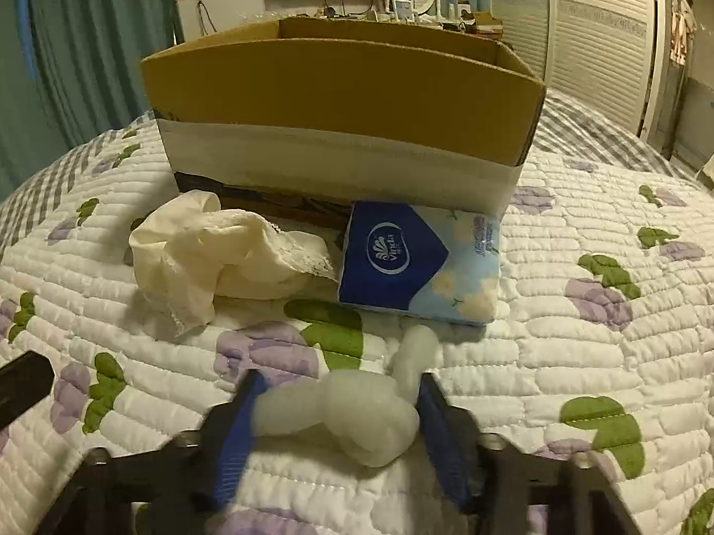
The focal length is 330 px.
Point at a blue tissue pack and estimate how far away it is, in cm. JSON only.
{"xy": [420, 267], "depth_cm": 13.8}
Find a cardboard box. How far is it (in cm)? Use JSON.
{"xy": [341, 99], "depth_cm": 12.4}
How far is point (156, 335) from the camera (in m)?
0.144
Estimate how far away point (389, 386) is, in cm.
10.3
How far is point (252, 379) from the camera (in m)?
0.106
